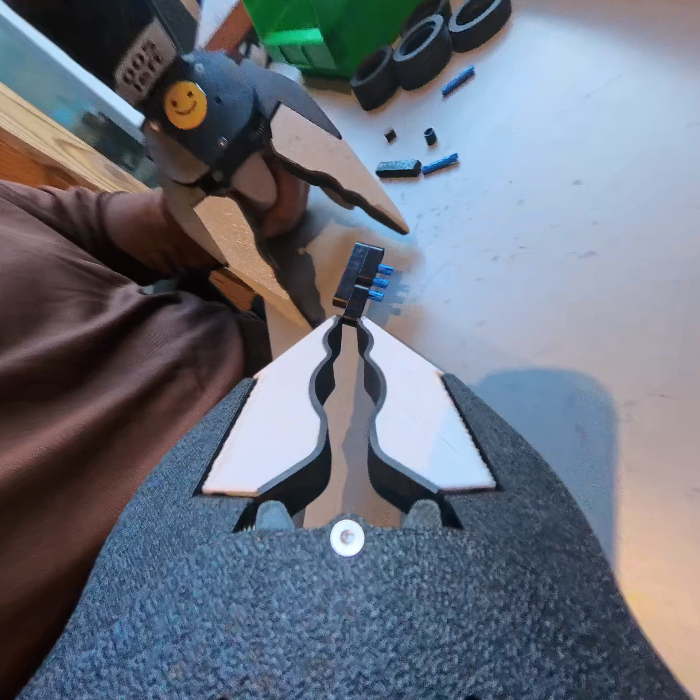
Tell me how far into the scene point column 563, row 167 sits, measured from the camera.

6.0in

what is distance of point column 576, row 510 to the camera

2.4in

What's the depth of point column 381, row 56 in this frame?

10.4in

